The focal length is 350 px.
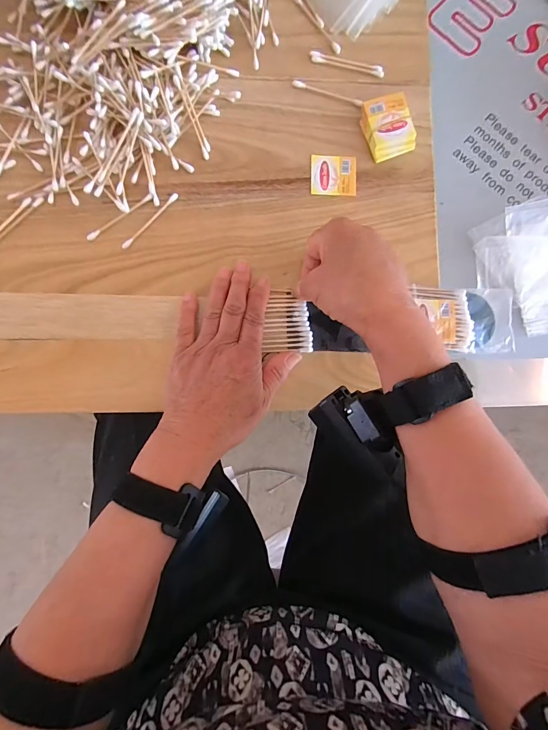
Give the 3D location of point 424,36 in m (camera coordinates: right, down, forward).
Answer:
(0.149, -0.324, 0.347)

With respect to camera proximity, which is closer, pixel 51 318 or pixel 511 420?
pixel 51 318

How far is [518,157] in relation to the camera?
0.399 metres

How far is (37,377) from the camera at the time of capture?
1.059 feet

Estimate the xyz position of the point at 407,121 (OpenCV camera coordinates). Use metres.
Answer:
(0.124, -0.227, 0.327)

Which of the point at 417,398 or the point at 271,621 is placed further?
the point at 271,621

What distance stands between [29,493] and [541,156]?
1.077 metres

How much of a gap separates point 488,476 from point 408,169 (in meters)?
0.291

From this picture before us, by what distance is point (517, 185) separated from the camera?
1.304 feet

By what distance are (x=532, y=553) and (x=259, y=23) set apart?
47.3 cm

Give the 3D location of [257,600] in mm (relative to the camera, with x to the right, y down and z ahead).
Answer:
(-15, 205, 304)

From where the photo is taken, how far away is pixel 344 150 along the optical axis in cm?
33.9

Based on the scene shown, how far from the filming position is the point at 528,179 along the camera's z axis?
39.8 cm

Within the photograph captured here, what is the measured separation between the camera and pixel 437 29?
406 millimetres

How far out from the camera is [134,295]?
0.326 m

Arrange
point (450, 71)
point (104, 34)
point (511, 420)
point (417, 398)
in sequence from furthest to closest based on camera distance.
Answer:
point (511, 420) → point (450, 71) → point (104, 34) → point (417, 398)

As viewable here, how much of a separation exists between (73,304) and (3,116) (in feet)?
0.637

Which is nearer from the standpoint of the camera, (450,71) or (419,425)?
(419,425)

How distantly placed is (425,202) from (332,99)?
13.5cm

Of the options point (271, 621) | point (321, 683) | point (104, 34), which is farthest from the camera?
point (104, 34)

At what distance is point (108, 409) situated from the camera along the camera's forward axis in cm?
32.5

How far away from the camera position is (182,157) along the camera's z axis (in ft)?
1.077

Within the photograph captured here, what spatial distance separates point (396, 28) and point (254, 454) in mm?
740
